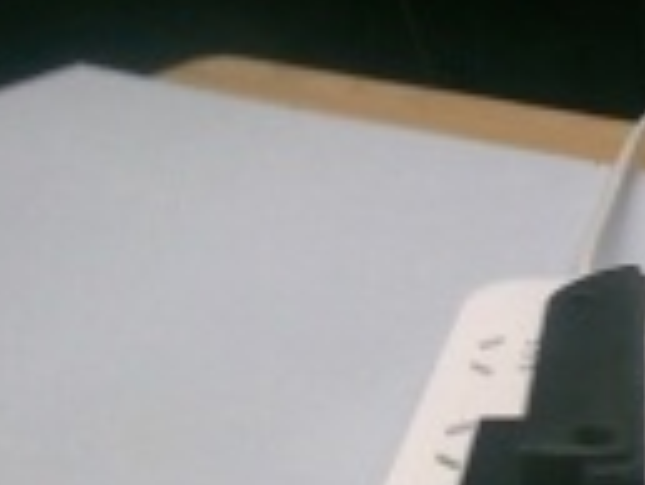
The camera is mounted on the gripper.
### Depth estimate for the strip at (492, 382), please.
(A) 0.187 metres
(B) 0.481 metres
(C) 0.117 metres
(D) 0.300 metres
D

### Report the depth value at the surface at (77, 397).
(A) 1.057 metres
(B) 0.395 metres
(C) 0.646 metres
B

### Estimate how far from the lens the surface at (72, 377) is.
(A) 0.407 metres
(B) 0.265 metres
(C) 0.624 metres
A

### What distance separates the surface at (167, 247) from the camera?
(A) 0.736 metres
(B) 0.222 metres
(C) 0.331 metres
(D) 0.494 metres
D

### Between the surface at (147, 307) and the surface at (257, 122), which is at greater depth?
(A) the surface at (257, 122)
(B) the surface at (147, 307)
A

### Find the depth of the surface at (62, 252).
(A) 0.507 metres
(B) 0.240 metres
A

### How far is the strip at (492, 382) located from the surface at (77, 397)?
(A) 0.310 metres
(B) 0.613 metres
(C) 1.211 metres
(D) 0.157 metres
D

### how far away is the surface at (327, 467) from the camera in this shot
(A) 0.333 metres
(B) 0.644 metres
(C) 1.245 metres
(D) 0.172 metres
A

